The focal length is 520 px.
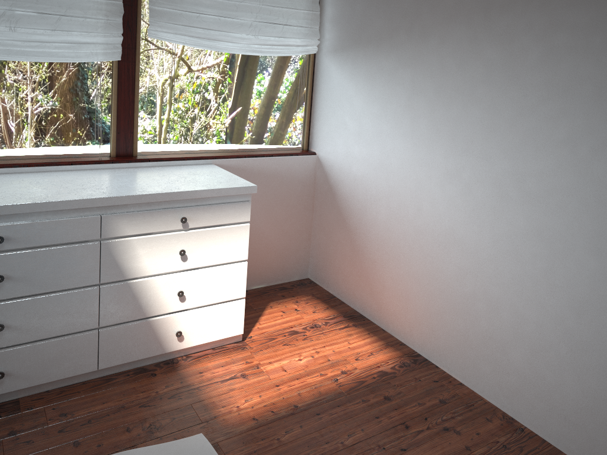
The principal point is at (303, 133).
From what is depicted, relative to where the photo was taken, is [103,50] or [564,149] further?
[103,50]

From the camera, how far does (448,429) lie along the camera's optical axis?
225 cm

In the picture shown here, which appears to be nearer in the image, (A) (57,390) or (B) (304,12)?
(A) (57,390)

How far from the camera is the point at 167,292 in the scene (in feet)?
8.28

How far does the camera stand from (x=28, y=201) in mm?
2145

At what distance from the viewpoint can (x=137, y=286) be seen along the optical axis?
2436mm

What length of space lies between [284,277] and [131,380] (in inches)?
54.5

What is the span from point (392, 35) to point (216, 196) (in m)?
1.36

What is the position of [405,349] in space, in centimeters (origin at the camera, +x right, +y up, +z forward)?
(57, -120, 288)

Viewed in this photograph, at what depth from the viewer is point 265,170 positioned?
3418 mm

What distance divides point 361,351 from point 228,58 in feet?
6.25

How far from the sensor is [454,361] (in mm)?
2636

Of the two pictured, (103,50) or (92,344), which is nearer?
(92,344)

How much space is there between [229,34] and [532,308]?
2190mm

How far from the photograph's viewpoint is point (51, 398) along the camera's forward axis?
7.43 feet

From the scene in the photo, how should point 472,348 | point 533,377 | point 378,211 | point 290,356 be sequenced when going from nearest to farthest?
point 533,377 < point 472,348 < point 290,356 < point 378,211

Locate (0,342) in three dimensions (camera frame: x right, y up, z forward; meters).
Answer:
(-1.26, -0.87, 2.15)

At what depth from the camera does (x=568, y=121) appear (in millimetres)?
2123

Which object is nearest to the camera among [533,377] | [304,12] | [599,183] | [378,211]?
[599,183]

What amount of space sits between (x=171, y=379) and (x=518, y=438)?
5.18 feet

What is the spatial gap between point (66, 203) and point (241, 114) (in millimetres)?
1404

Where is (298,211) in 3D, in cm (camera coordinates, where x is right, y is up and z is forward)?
(-4, -55, 361)

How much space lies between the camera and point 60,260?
7.32 ft
